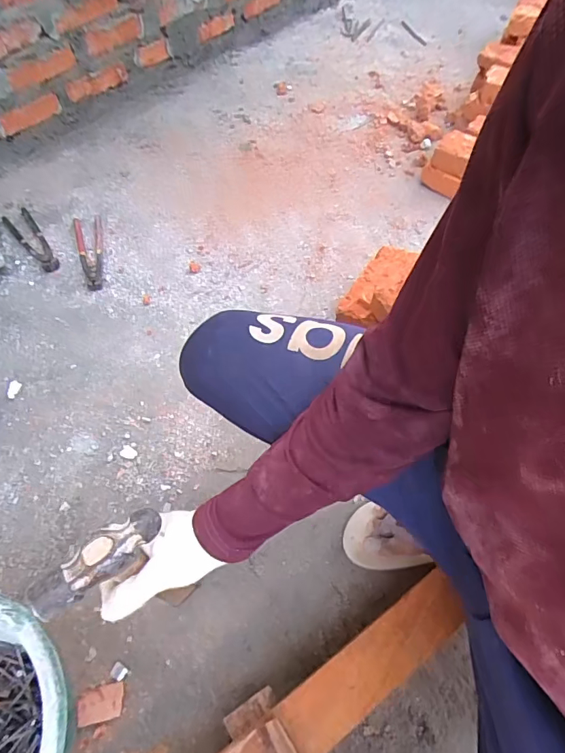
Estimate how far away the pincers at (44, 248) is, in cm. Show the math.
Opposite edges: (4, 215), (50, 272)
Real span across the view ≈ 15.7 cm
Span in the image = √((50 - 4)² + (272 - 215)²) = 73 px
Focal length ≈ 460 px
Distance from the camera = focal length · real span / span in the image = 460 · 15.7 / 73 = 98.9 cm
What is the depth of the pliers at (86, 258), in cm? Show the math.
Opposite edges: (79, 219), (91, 291)
Real span across the view ≈ 15.3 cm
Span in the image = √((91 - 79)² + (291 - 219)²) = 73 px
Distance from the camera = focal length · real span / span in the image = 460 · 15.3 / 73 = 96.4 cm
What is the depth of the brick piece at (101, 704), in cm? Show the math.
Opposite edges: (77, 704), (123, 704)
Real span across the view ≈ 5.5 cm
Span in the image = 123 - 77 = 46 px
Distance from the camera = focal length · real span / span in the image = 460 · 5.5 / 46 = 55.0 cm
